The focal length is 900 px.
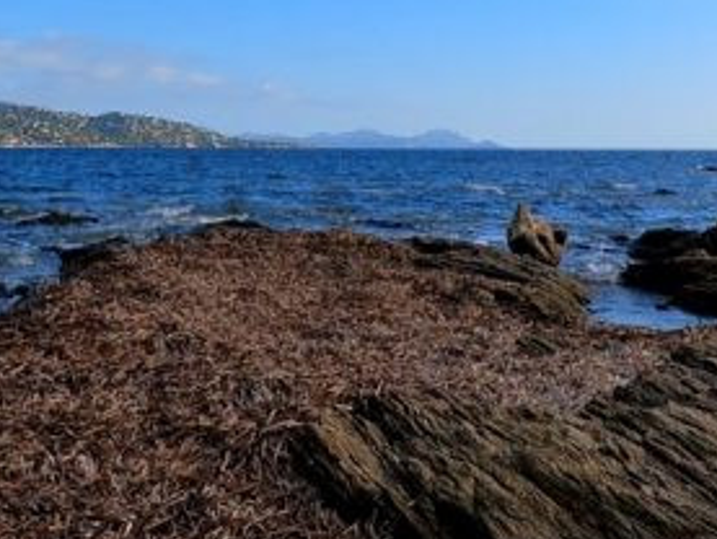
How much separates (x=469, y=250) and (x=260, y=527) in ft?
70.5

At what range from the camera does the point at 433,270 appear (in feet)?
79.2

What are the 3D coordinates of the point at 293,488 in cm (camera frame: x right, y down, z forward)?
(-53, 172, 703)

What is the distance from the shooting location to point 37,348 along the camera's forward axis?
11.6 metres

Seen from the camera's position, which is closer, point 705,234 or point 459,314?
point 459,314

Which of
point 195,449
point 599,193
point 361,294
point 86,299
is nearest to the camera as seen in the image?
point 195,449

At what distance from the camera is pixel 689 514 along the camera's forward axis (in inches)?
247

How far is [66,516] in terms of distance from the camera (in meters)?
6.46

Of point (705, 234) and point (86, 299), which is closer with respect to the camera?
point (86, 299)

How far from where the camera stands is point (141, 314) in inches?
574

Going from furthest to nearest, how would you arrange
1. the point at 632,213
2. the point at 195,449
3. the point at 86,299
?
the point at 632,213 → the point at 86,299 → the point at 195,449

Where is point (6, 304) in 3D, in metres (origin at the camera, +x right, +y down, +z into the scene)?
(-8.53, 0.87, 20.92)

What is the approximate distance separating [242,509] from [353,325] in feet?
32.3

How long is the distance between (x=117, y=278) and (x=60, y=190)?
49.3 m

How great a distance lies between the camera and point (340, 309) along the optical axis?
18.2 meters

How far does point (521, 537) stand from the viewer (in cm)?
596

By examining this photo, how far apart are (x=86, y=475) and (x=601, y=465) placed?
4005mm

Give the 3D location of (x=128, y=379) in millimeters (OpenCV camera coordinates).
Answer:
(-2577, 1231, 9740)

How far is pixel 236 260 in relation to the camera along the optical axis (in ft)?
79.8

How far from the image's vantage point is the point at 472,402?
823 centimetres

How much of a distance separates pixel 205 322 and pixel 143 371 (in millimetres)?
4564

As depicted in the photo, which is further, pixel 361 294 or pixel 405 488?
pixel 361 294

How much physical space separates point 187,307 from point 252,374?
6.33 metres
